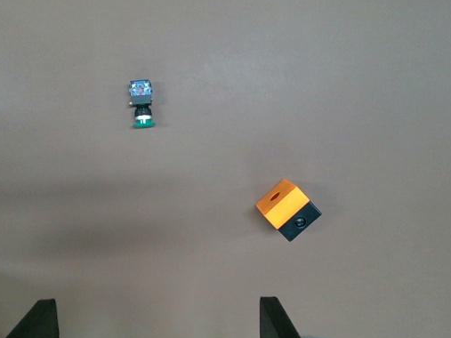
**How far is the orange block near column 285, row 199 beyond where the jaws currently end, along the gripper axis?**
Approx. 39.2 centimeters.

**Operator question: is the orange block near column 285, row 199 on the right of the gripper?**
yes

